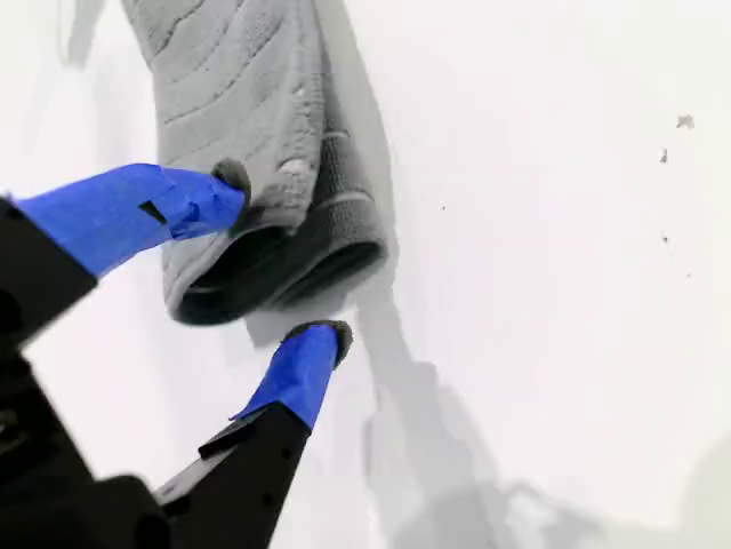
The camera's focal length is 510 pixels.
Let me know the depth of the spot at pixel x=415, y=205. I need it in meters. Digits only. 0.177
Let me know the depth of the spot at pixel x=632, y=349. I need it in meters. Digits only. 0.134
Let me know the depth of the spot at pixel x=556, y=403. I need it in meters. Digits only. 0.145
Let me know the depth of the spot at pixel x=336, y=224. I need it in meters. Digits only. 0.163
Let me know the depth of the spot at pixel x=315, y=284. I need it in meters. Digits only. 0.199
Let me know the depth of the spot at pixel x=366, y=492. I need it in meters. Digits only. 0.186
